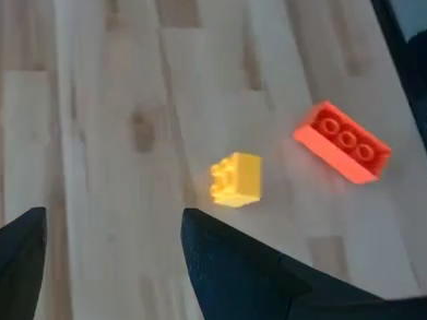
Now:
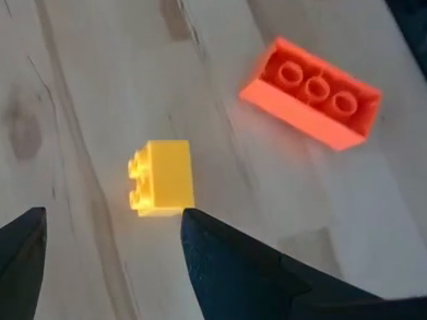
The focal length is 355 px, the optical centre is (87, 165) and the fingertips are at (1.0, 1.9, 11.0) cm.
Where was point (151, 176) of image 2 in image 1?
[236, 174]
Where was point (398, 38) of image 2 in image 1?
[408, 114]
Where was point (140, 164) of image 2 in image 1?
[226, 166]
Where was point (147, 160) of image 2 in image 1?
[233, 164]
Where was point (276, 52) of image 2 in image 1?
[323, 110]
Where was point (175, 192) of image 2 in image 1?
[250, 187]
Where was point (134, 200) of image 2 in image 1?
[217, 189]
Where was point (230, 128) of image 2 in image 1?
[283, 156]
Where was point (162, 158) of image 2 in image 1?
[244, 165]
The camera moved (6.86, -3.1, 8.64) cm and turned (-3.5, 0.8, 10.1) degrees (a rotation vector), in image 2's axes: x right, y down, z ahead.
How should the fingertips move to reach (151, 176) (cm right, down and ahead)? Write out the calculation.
In image 1: (236, 174)
Lens distortion: small
Corrected for the turn = (236, 174) rotated by (3.5, -0.8, -10.1) degrees = (228, 127)
Parallax in x = 228 − 151 = 77 px
Pixels from centre = 228 − 87 = 141 px
Depth = (focal length × move right − pixels from centre × move ahead) / parallax = (355 × 6.86 − 141 × 8.64) / 77 = (2435.3 − 1218.24) / 77 = 1217.06 / 77 = 15.8 cm
Right of the camera = (x − centre x) × depth / focal length = (151 − 87) × 15.8 / 355 = 2.8 cm
Down from the camera = (y − centre y) × depth / focal length = (176 − 165) × 15.8 / 355 = 0.5 cm
From the fingertips = (right, down, depth) − fingertips = (2.8, 0.5, 15.8) − (1.0, 1.9, 11.0) = (1.8, -1.4, 4.8) cm
Between the fingers? no
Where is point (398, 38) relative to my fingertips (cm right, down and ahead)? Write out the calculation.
In image 1: (408, 114)
Lens distortion: small, but there's too little parallax to triangulate reliably
Estimated depth ≈ 22.5 cm
Right of the camera ≈ 19.9 cm
Down from the camera ≈ -8.1 cm
From the fingertips = (right, down, depth) − fingertips = (19.9, -8.1, 22.5) − (1.0, 1.9, 11.0) = (18.9, -10.0, 11.5) cm
Between the fingers? no
